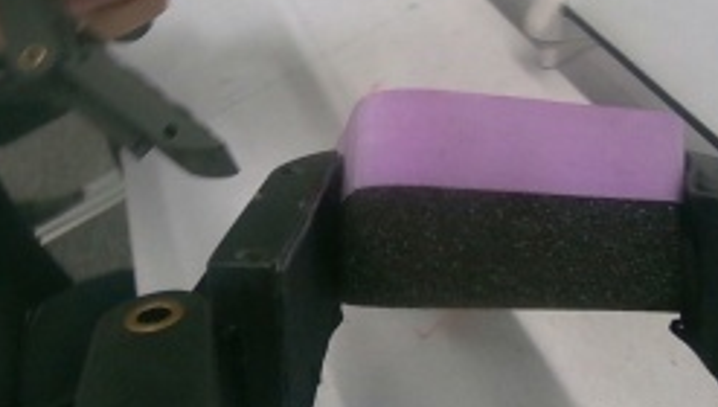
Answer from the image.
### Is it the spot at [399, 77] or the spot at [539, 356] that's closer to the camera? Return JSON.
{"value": "spot at [539, 356]"}

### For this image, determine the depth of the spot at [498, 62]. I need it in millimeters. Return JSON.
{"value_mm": 258}

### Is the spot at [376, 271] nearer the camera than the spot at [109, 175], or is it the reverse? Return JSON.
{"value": "spot at [376, 271]"}

